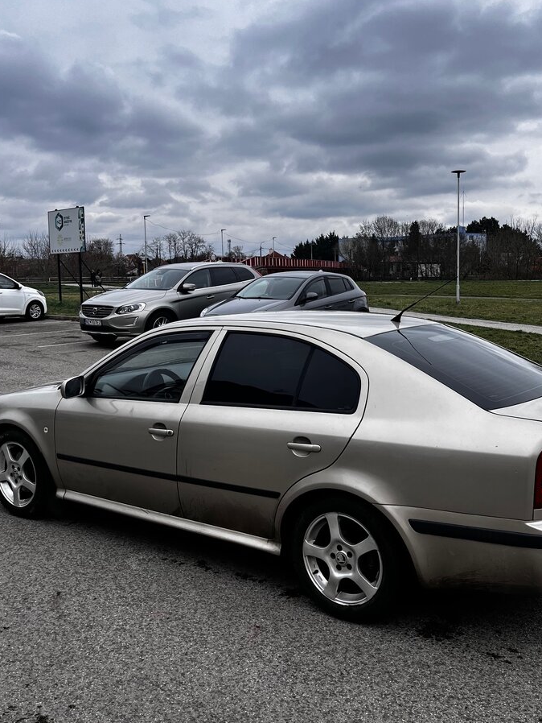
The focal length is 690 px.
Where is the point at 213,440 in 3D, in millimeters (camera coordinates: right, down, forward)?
(-305, 423, 3703)

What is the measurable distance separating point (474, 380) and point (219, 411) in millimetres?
1345

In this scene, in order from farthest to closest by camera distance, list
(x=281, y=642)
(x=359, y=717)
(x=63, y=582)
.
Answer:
(x=63, y=582) > (x=281, y=642) > (x=359, y=717)

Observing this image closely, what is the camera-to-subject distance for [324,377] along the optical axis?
3488mm

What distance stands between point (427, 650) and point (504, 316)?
19.5m

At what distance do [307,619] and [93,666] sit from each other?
3.27 feet

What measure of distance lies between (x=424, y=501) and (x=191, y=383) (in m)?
1.56

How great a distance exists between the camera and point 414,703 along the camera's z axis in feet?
8.80

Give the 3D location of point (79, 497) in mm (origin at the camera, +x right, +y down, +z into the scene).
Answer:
(-1221, 870, 4470)

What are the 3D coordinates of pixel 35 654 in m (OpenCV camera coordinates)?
(-1.03, 1.28, 3.09)

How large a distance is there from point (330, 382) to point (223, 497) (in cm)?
86

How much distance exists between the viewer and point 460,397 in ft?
10.3

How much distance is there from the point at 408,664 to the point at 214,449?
4.68 feet

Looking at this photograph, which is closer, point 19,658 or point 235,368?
point 19,658

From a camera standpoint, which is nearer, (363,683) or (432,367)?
(363,683)

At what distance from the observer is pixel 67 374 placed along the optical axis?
10.8 metres

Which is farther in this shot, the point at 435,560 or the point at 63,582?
the point at 63,582

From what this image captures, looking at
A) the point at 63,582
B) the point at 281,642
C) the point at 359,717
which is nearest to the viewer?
the point at 359,717

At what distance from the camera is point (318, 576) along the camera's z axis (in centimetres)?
339

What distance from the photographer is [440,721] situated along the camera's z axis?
101 inches

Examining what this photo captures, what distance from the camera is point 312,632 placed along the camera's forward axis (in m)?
3.22

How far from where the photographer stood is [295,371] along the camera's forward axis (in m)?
3.60

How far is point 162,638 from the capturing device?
3201 millimetres
